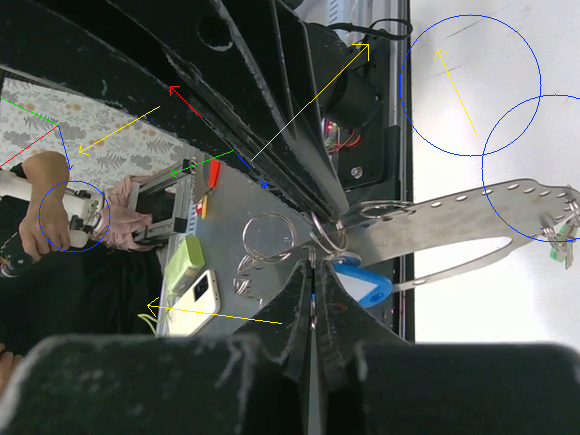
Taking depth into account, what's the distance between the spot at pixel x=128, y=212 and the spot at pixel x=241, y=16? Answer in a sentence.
Measured point to point, the spot at pixel x=128, y=212 and the spot at pixel x=241, y=16 are 0.923 metres apart.
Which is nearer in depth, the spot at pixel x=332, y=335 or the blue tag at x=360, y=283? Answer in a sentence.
Checking the spot at pixel x=332, y=335 against the blue tag at x=360, y=283, the one with less depth is the spot at pixel x=332, y=335.
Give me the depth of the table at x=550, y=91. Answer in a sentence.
The camera's distance to the table at x=550, y=91 comes out to 0.310 metres.
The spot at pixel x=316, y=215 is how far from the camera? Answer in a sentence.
Measured from the camera, the spot at pixel x=316, y=215 is 0.150 metres away.
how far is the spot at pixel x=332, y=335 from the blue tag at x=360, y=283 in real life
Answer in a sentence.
Going straight from the blue tag at x=360, y=283 to the spot at pixel x=332, y=335 covers 0.089 metres.
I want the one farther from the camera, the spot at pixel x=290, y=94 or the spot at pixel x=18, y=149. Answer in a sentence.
Of the spot at pixel x=290, y=94 and the spot at pixel x=18, y=149, the more distant from the viewpoint is the spot at pixel x=18, y=149.
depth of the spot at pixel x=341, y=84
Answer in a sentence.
In this image, the depth of the spot at pixel x=341, y=84 is roughly 0.437 metres.
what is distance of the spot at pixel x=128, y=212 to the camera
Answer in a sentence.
The camera depth at the spot at pixel x=128, y=212 is 0.971 metres.
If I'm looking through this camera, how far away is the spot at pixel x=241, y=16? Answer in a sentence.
The image puts the spot at pixel x=241, y=16 at a depth of 0.128 metres.
